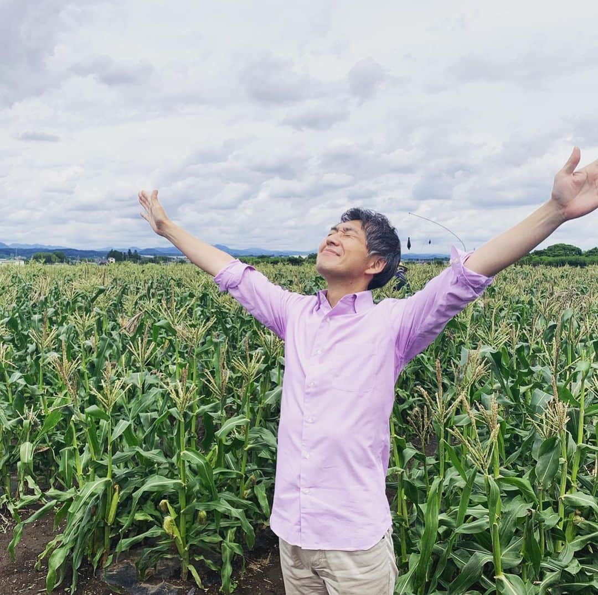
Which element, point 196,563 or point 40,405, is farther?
point 40,405

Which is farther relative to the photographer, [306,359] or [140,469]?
[140,469]

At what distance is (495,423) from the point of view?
7.64 feet

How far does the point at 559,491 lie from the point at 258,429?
1.97 metres

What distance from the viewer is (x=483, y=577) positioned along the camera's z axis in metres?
3.02

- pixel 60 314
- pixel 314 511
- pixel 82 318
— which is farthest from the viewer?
pixel 60 314

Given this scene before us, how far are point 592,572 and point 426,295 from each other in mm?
2009

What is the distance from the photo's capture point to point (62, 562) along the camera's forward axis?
3.46 metres

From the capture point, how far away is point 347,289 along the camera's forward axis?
8.40ft

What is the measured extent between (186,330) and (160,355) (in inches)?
62.3

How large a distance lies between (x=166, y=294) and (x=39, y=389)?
24.6ft

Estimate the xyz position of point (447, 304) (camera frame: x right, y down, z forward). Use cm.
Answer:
(58, 3, 218)

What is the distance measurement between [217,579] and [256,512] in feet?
1.72

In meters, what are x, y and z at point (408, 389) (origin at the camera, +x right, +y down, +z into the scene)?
(1.20, 1.01, 6.17)

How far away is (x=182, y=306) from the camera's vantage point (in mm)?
8148

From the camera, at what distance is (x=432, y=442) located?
5.88 meters

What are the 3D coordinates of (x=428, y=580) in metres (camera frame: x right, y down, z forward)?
(0.76, 1.66, 3.29)

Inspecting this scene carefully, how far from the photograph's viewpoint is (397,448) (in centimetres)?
346

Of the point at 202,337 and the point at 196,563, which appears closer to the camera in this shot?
the point at 196,563

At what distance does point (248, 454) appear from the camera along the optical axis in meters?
4.43

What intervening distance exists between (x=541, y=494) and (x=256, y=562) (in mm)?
1982

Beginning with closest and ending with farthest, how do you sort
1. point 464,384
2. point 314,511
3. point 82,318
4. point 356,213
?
point 314,511 < point 356,213 < point 464,384 < point 82,318

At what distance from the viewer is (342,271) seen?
8.18ft
